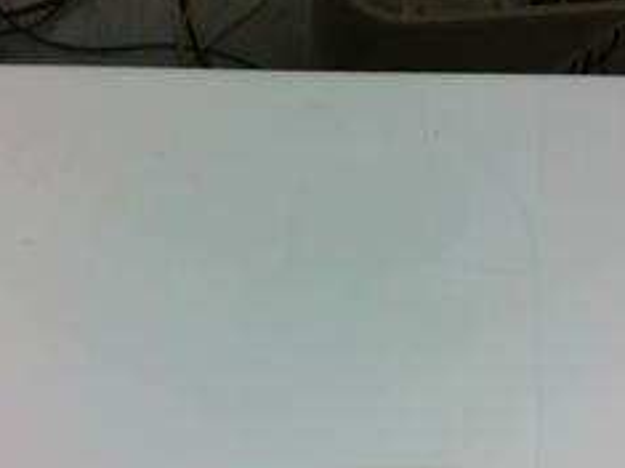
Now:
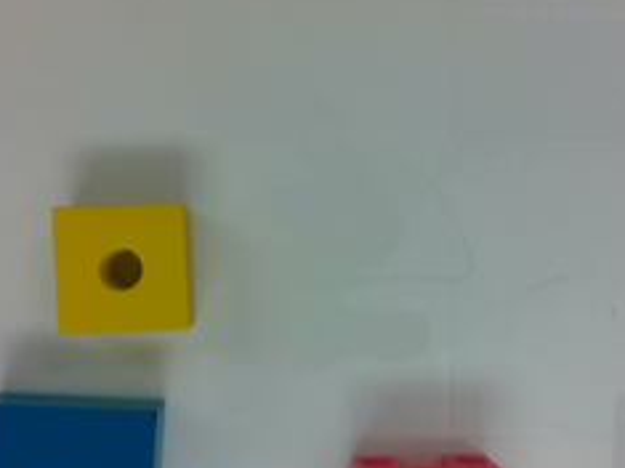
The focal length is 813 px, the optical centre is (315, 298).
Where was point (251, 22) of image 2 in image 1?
[500, 358]
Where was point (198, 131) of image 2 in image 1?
[448, 464]
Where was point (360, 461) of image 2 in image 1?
out of view
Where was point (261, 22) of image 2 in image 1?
[511, 358]
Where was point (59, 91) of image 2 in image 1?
[316, 428]
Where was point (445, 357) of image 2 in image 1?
out of view
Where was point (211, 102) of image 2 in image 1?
[461, 435]
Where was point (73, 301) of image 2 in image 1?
out of view
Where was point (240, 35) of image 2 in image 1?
[490, 371]
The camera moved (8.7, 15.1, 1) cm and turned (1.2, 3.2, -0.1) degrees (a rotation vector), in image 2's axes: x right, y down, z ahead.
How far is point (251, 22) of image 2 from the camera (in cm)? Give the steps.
Match in image 1: (500, 358)
Lens distortion: small
Corrected for the turn = (500, 358) rotated by (-1.2, -3.2, 0.1) degrees = (453, 375)
Disparity in y = 375 - 22 = 353 px
Pixels from centre = 375 - 298 = 77 px
Depth = (focal length * move down - pixels from centre * move ahead) / disparity = (813 * 15.1 - 77 * 1) / 353 = (12276.3 - 77) / 353 = 12199.3 / 353 = 34.6 cm
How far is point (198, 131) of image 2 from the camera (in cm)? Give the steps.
Match in image 1: (448, 464)
Lens distortion: small
Corrected for the turn = (448, 464) rotated by (-1.2, -3.2, 0.1) degrees = (402, 481)
Disparity in y = 481 - 131 = 350 px
Pixels from centre = 481 - 298 = 183 px
Depth = (focal length * move down - pixels from centre * move ahead) / disparity = (813 * 15.1 - 183 * 1) / 350 = (12276.3 - 183) / 350 = 12093.3 / 350 = 34.6 cm
